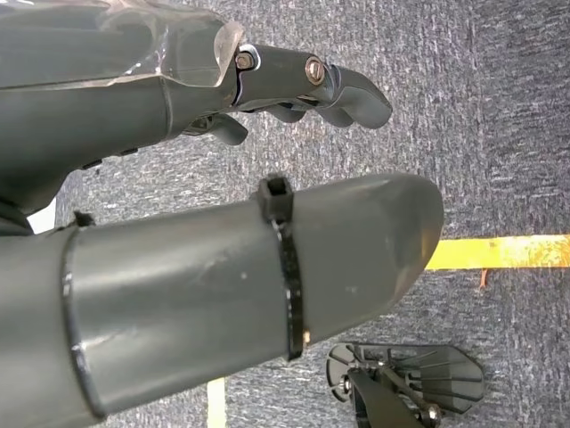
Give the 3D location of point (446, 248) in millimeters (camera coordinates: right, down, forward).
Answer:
(248, 53, 585)

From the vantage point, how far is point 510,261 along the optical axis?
0.540 m

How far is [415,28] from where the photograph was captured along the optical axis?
64.1cm

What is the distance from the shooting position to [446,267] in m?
0.581

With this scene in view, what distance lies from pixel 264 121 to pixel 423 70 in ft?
1.021

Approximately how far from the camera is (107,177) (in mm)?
1005

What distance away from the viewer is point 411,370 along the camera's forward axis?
57.4 cm

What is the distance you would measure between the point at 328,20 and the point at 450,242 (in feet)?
1.524

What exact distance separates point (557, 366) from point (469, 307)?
0.415ft

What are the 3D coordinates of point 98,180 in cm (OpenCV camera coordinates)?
(-49.7, -8.9, 102.5)

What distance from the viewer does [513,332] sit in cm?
52.9

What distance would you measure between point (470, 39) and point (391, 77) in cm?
13.0

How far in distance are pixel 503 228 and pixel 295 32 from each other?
52.4cm

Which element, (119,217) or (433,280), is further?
(119,217)

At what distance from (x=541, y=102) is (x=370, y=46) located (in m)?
0.290

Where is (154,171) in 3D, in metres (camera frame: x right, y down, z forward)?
(-0.311, -0.101, 0.920)

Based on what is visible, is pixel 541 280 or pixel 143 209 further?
pixel 143 209

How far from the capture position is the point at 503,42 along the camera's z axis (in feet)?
1.879

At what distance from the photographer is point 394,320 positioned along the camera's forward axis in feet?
2.007

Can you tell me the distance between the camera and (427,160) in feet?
2.005
